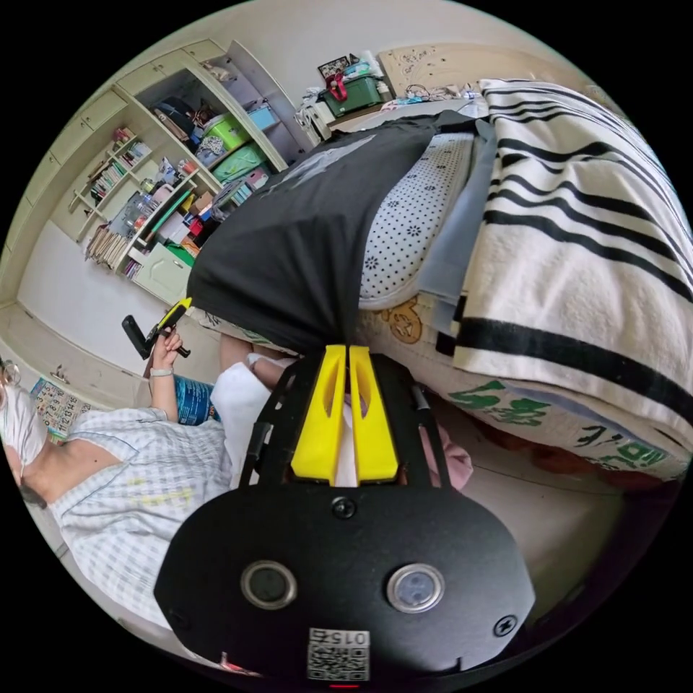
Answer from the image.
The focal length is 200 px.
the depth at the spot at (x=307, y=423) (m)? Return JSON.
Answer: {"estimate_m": 0.073}
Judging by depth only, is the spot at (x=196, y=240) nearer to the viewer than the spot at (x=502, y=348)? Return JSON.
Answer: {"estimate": false}
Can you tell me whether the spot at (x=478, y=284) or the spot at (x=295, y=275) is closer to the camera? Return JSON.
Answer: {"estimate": "spot at (x=478, y=284)"}
